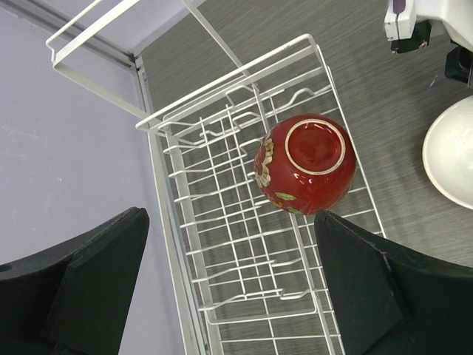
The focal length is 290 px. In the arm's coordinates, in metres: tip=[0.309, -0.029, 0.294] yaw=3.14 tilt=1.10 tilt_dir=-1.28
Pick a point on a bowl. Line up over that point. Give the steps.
Bowl: pixel (304, 159)
Spot straight below the gripper: (335, 218)
Offset right in the picture ≈ 0.000 m
Offset up in the picture ≈ 0.055 m
Picture right, in the arm's axes = (cos(yaw), sin(yaw)) = (cos(3.14), sin(3.14)) = (-1.000, 0.002)
Picture up, in the arm's axes = (-sin(yaw), cos(yaw)) = (-0.002, -1.000)
Move = offset right · picture right + offset up · picture up = 0.000 · (-1.000, 0.002) + 0.055 · (-0.002, -1.000) = (0.000, -0.055) m
New position = tip + move = (0.309, -0.029) + (0.000, -0.055) = (0.309, -0.084) m
Length of the move = √(0.000² + (-0.055)²) = 0.055 m
Lined up already (within 0.02 m)? 0.055 ≥ 0.02, so no
